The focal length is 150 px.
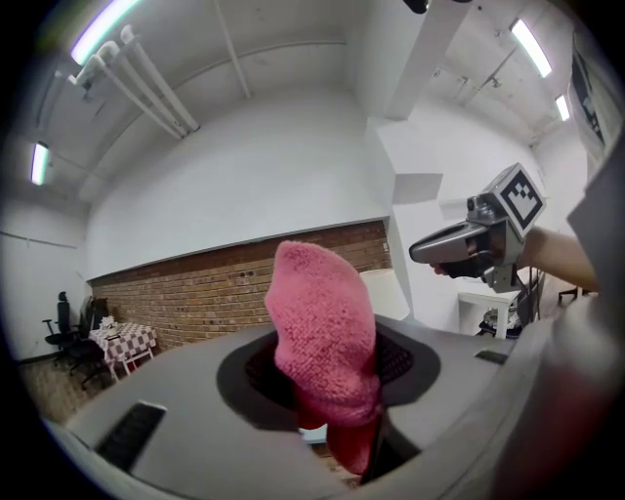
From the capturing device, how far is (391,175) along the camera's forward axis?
0.795 metres

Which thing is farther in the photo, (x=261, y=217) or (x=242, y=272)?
(x=242, y=272)

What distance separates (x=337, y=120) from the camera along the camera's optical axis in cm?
103.1

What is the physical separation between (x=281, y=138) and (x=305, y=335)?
1.333 metres

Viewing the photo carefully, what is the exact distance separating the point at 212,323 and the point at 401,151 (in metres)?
1.871

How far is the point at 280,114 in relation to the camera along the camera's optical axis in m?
1.033

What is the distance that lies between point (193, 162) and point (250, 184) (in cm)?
71.2

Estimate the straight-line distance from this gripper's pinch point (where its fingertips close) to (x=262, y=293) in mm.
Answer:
1030

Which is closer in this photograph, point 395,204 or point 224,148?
point 395,204

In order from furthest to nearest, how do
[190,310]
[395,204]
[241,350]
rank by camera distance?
[190,310] > [395,204] > [241,350]

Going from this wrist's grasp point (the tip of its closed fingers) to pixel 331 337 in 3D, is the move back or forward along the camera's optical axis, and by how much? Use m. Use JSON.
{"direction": "back", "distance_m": 0.038}

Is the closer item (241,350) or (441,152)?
(241,350)

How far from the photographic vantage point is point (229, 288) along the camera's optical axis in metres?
1.006

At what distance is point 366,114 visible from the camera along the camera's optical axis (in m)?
1.038

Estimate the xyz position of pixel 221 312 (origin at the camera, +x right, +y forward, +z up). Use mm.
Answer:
(-766, 982, -525)

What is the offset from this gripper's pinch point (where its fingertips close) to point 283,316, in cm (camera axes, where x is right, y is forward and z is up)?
(-2.8, -2.9, 1.2)

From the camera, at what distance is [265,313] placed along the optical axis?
987 mm

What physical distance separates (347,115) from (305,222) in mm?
1074

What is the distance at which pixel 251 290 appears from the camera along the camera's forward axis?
100.8cm

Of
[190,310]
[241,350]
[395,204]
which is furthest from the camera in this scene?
[190,310]

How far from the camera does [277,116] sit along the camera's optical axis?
1.030 m

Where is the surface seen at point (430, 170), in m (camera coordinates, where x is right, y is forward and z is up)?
(0.723, 0.754, 0.494)

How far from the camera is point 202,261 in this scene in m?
1.026

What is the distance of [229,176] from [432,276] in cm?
162.5

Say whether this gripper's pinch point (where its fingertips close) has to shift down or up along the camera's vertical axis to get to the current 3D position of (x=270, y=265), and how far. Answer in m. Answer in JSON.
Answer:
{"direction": "down", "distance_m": 0.081}

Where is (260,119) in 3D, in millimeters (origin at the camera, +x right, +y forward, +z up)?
(-522, 1028, 1144)

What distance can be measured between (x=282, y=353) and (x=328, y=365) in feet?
0.088
